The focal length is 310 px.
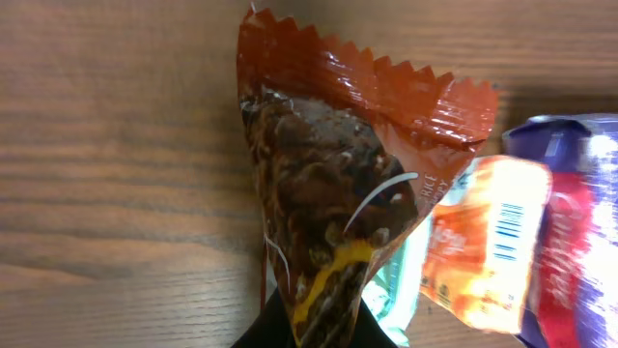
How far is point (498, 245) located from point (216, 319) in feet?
0.461

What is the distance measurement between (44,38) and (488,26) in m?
0.252

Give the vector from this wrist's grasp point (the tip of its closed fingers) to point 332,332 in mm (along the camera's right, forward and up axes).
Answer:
(5, -31, 1)

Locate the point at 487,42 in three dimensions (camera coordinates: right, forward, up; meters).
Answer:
(0.110, 0.195, 0.083)

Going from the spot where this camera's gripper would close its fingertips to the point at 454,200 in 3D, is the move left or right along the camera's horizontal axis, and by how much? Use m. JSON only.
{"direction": "right", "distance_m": 0.069}

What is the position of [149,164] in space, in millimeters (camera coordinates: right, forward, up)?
(-85, 163, 5)

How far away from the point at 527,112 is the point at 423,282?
128mm

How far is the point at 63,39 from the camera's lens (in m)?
0.161

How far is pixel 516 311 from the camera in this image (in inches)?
5.11

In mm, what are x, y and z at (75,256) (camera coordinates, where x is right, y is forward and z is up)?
(-119, 156, -41)

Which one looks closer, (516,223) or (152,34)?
(516,223)

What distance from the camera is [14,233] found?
153 millimetres

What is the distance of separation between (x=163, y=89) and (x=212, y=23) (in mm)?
45

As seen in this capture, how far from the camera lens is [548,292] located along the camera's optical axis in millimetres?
150

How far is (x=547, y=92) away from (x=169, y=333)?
26.5cm

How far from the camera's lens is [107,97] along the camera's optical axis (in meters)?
0.162

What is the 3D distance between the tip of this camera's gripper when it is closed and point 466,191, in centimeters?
9.0

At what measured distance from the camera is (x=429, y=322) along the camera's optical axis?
18.0 cm

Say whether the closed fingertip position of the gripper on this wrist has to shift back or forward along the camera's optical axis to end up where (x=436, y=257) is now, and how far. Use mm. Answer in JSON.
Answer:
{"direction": "forward", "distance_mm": 57}

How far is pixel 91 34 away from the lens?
0.162 meters

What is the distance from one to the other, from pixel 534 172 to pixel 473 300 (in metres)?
0.060

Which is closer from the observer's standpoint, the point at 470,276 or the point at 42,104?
the point at 470,276

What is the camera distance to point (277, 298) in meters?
0.073

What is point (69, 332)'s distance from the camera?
154mm

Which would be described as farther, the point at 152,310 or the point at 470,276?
the point at 152,310
